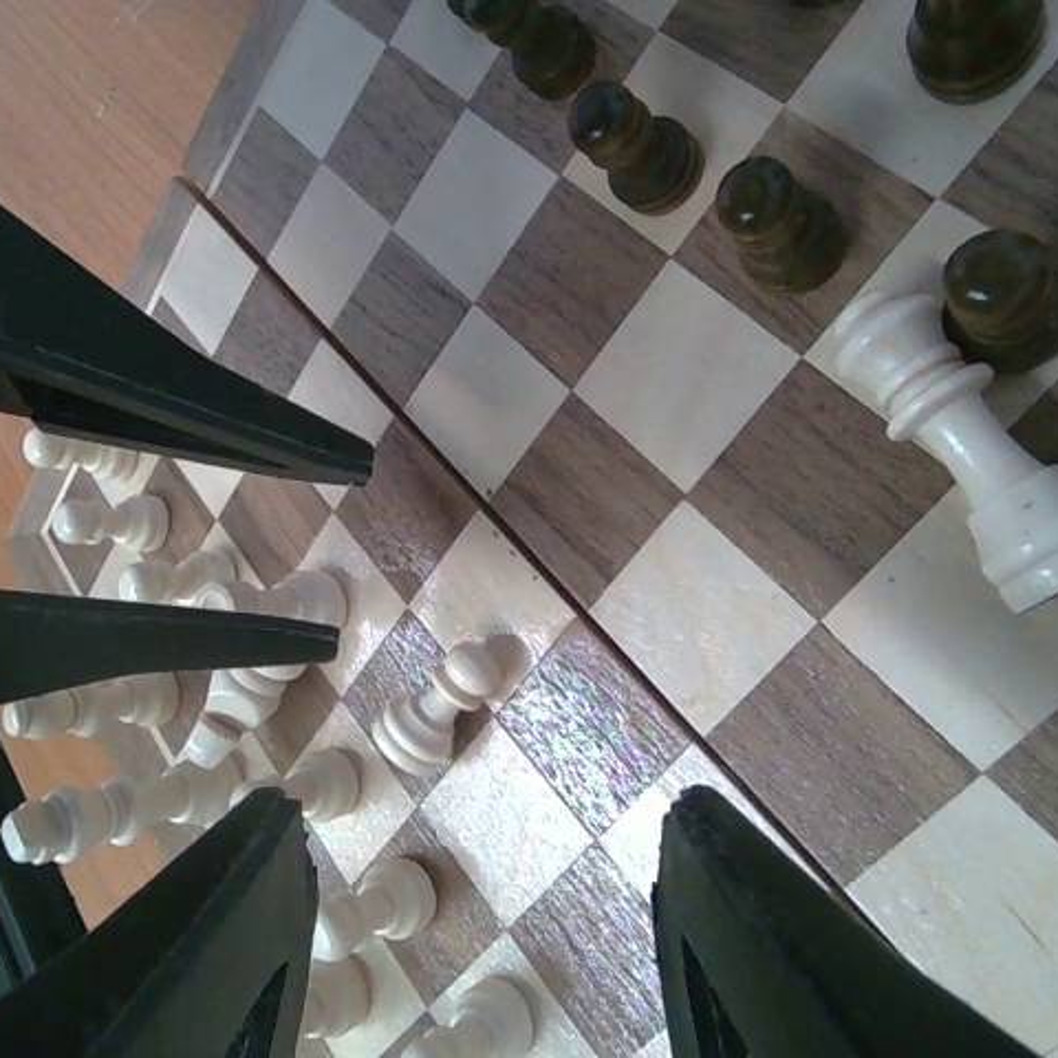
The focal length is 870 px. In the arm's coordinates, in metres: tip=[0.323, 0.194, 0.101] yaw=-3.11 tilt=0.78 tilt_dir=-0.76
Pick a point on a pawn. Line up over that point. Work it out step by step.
Pawn: pixel (651, 155)
Spot straight below the gripper: (699, 748)
Offset right in the image ≈ 0.000 m
Offset up in the image ≈ 0.098 m
Image right, in the arm's axes = (cos(yaw), sin(yaw)) = (cos(-3.11), sin(-3.11)) = (-1.000, -0.032)
Image up, in the arm's axes = (-sin(yaw), cos(yaw)) = (0.032, -1.000)
Move = offset right · image right + offset up · image up = 0.000 · (-1.000, -0.032) + 0.098 · (0.032, -1.000) = (0.003, -0.098) m
Target = tip + move = (0.323, 0.194) + (0.003, -0.098) = (0.326, 0.096) m
Distance to move = √(0.003² + (-0.098)²) = 0.098 m
Lined up before moving (within 0.02 m)? 0.098 ≥ 0.02, so no
